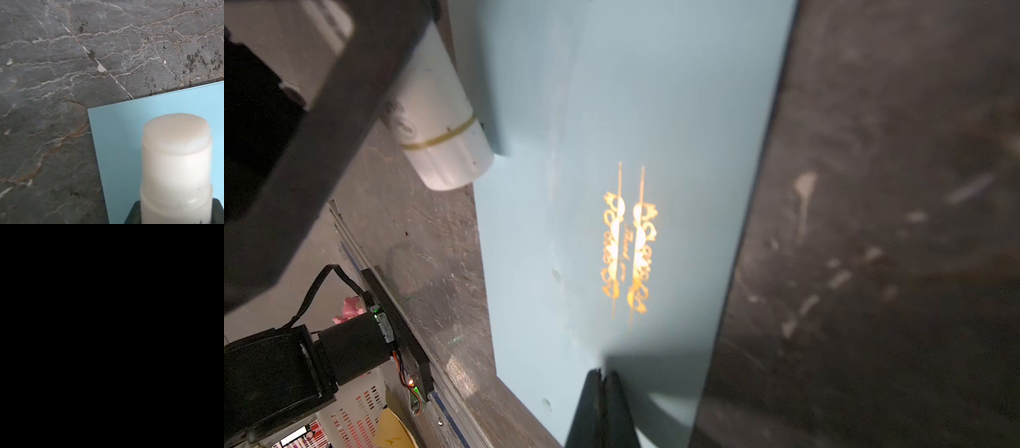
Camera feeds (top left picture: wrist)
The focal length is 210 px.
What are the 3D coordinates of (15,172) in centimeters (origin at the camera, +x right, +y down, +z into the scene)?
(-3.6, 2.2, 10.5)

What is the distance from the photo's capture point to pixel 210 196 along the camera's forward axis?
66 mm

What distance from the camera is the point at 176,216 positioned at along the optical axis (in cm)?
6.3

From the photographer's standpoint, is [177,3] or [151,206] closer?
[151,206]

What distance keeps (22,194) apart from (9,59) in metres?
0.053

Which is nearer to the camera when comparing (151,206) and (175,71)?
(151,206)

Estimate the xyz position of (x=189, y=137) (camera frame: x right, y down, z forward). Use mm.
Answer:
(23, 7, 60)

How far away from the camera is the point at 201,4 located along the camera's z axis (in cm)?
13.0

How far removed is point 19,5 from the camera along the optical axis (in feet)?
0.362

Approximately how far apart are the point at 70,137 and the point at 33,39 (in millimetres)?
45

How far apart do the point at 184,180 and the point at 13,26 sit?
0.315 feet

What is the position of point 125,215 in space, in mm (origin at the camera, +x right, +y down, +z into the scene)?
(8, 46, 109)

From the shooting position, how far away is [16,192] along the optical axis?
104 millimetres

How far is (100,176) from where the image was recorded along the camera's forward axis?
0.109m

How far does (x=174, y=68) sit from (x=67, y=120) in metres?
0.063

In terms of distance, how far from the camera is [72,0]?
0.115 m

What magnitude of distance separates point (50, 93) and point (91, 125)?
0.022 m

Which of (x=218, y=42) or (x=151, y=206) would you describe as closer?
(x=151, y=206)

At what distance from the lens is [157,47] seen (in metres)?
0.121

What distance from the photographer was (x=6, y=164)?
0.104m
